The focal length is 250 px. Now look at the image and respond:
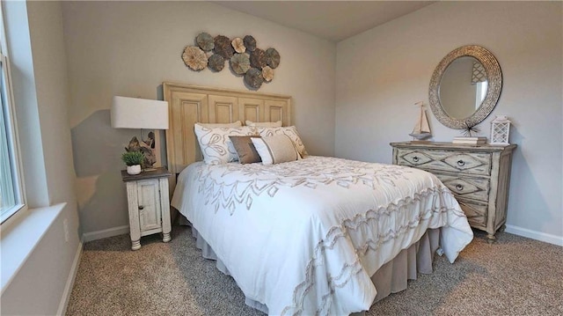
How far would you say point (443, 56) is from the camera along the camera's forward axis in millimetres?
2891

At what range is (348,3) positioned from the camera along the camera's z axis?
114 inches

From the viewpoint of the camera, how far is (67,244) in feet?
5.39

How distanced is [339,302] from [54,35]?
2545 mm

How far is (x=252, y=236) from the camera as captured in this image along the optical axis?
1.34 m

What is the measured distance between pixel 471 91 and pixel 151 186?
3.43 m

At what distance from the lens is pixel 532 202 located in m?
2.42

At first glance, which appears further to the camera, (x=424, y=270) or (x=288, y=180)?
(x=424, y=270)

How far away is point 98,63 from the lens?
2.28m

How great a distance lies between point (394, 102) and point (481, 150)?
1.36 meters

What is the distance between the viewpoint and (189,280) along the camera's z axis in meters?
1.74

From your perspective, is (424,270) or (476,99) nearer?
(424,270)

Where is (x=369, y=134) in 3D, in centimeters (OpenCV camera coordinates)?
(133, -36, 375)

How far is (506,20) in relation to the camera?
2453 mm

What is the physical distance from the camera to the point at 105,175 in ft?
7.83

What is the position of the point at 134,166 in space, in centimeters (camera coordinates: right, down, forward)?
(-128, 8, 215)

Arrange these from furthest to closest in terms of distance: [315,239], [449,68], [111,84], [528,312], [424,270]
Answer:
[449,68] > [111,84] > [424,270] > [528,312] > [315,239]

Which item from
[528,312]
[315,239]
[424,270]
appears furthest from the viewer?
[424,270]

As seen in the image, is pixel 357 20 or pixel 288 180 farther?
pixel 357 20

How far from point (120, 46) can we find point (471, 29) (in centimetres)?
363

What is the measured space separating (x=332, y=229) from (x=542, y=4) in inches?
117

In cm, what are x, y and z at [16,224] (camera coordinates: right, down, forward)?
(-130, 32, 121)

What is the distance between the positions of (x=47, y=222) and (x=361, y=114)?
12.1ft
